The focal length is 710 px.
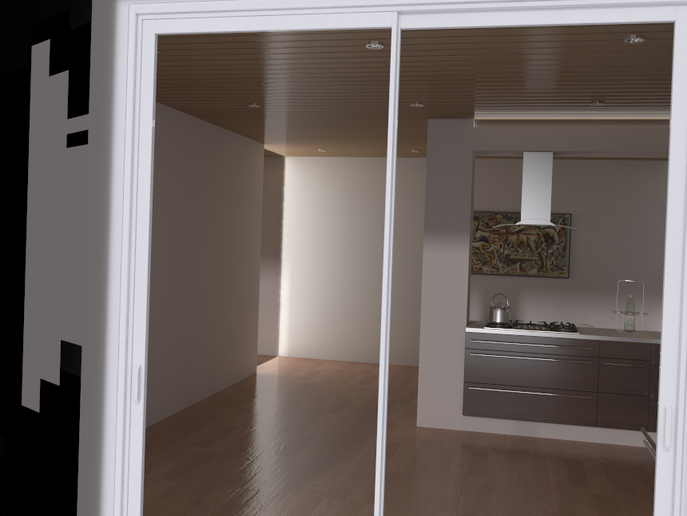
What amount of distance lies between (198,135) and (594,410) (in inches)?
168

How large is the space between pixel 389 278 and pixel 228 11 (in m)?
1.29

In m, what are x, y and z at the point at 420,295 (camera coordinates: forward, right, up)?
(9.17, 1.00, -0.49)

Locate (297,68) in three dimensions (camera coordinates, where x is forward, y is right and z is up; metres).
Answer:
(4.49, -0.29, 1.20)

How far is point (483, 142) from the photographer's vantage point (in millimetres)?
6059

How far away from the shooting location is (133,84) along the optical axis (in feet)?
9.95

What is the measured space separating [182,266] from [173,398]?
3.88ft

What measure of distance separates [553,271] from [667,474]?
6339mm

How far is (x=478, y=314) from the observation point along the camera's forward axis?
29.5 feet

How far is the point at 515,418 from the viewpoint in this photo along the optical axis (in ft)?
19.6

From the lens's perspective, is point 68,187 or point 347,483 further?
point 347,483

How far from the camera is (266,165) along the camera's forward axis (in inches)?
379

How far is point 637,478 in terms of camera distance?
5009 millimetres

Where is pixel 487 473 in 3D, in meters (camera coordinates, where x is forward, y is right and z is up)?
(5.04, 1.03, -1.53)

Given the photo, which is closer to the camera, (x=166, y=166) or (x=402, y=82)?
(x=402, y=82)

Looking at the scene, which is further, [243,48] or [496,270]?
[496,270]

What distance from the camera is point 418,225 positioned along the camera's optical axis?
30.0 feet

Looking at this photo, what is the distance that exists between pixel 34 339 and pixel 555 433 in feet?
14.3

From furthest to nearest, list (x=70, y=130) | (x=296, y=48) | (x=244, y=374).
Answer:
(x=244, y=374)
(x=296, y=48)
(x=70, y=130)

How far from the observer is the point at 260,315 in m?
9.70

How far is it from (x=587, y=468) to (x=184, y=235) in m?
3.90

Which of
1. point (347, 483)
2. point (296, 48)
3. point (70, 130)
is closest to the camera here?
point (70, 130)

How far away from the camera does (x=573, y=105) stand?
5.30 m
